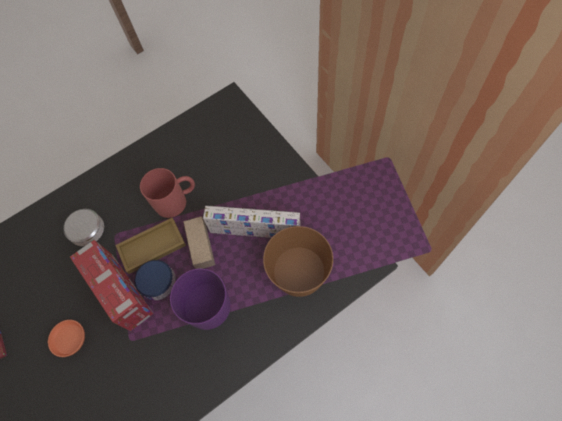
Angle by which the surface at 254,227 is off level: 90°
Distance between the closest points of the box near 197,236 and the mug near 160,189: 42 millimeters
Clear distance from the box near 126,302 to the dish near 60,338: 74 millimeters
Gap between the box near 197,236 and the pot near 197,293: 34 millimeters
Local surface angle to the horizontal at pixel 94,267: 0°
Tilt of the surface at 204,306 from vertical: 90°
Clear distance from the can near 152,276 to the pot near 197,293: 36 millimeters
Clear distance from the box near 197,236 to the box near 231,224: 7 millimeters
